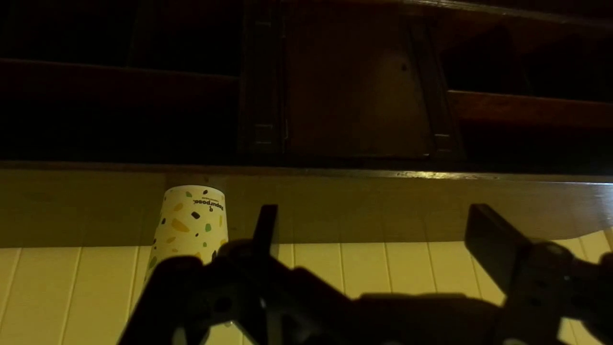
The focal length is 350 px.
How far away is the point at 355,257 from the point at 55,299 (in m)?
0.46

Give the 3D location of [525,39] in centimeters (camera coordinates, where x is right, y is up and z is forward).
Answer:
(29.5, 18.5, 47.9)

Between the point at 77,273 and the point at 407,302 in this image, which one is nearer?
the point at 407,302

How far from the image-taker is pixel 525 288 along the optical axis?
0.299 ft

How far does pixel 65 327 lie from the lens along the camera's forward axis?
495mm

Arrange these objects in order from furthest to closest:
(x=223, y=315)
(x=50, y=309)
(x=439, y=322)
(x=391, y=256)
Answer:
(x=391, y=256) > (x=50, y=309) > (x=223, y=315) > (x=439, y=322)

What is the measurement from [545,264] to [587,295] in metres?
0.02

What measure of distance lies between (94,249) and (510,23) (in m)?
0.67

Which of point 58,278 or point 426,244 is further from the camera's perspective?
point 426,244

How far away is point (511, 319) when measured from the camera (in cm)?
7.8

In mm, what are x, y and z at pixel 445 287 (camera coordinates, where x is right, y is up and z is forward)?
(240, -197, 615)

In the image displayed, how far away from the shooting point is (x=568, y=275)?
0.337 feet

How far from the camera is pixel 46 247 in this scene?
532 millimetres

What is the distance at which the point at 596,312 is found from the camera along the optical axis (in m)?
0.11

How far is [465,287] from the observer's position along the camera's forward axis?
0.62 metres

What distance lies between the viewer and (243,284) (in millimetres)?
105

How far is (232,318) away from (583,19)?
0.57 meters

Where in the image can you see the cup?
(190,221)
